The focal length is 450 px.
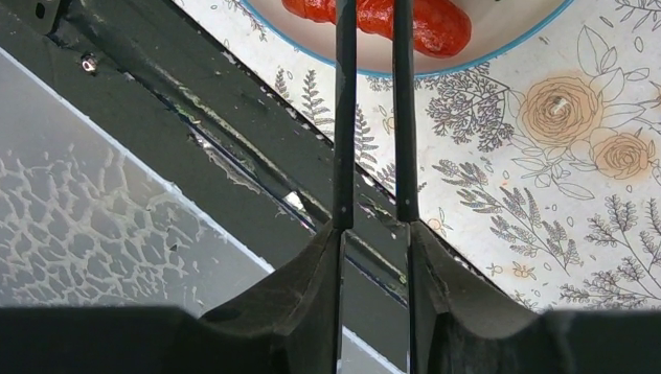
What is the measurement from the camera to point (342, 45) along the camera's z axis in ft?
0.449

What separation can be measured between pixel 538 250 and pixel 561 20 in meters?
0.138

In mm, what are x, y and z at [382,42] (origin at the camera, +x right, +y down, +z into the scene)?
(26, -72, 222)

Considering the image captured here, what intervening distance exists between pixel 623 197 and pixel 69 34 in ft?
1.173

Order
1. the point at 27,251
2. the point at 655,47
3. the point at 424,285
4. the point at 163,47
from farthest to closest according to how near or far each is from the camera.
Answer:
1. the point at 27,251
2. the point at 163,47
3. the point at 655,47
4. the point at 424,285

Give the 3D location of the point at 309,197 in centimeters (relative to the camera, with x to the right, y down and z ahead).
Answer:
(-1.4, 0.7, 31.4)

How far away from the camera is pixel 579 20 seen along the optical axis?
0.199 meters

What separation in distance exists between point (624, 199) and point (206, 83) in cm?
25.9

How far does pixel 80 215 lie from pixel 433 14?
35.7 centimetres

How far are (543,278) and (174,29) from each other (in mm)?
279

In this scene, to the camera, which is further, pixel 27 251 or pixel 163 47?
pixel 27 251

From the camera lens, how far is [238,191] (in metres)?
0.329

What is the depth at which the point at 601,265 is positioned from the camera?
0.259 meters

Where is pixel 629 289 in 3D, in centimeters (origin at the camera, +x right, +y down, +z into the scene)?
(18.4, 6.4, 26.1)

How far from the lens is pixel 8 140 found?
396 mm

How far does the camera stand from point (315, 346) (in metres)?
0.072

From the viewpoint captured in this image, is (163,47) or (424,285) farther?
(163,47)

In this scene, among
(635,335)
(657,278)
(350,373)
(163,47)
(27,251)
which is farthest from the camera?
(27,251)

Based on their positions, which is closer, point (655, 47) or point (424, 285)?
point (424, 285)

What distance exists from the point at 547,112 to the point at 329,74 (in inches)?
4.80

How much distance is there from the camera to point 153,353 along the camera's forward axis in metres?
0.034

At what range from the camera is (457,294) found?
8.2 centimetres

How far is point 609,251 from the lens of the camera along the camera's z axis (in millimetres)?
253
